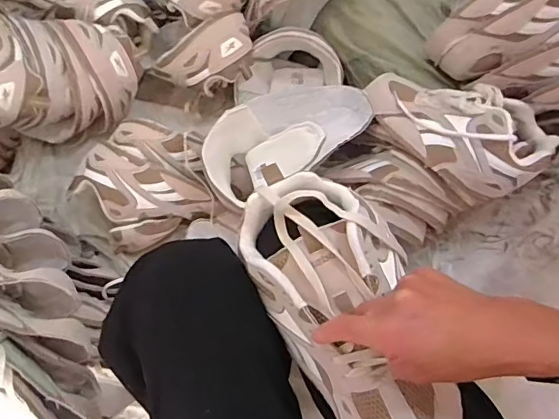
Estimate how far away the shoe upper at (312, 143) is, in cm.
68.4
